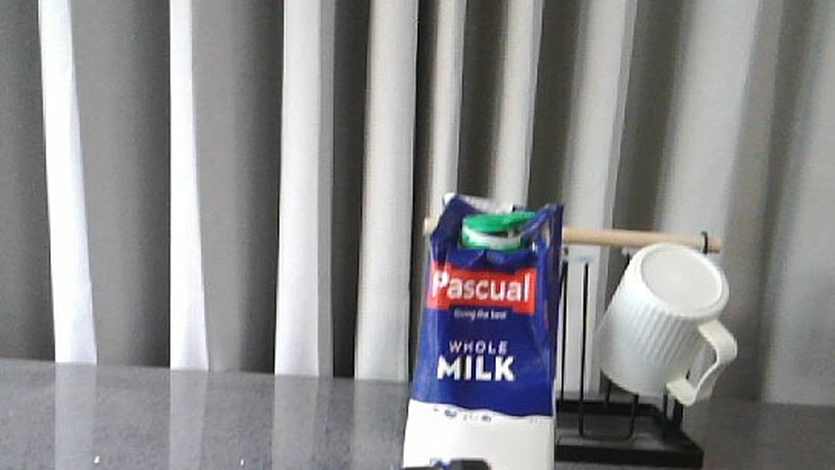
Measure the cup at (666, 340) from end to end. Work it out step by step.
Real size: about 12.0 cm
Edges: (641, 393), (707, 258)
Size in the image = sqrt((707 - 641)^2 + (393 - 258)^2) = 150 px
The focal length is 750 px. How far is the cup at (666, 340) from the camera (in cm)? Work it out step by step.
Distance = focal length * real size / size in the image = 750 * 12.0 / 150 = 60.0 cm
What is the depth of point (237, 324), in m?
0.791
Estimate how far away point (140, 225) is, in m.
0.771
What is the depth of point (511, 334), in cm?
35.1
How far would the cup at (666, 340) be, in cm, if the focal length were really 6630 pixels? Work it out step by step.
Distance = focal length * real size / size in the image = 6630 * 12.0 / 150 = 530.4 cm
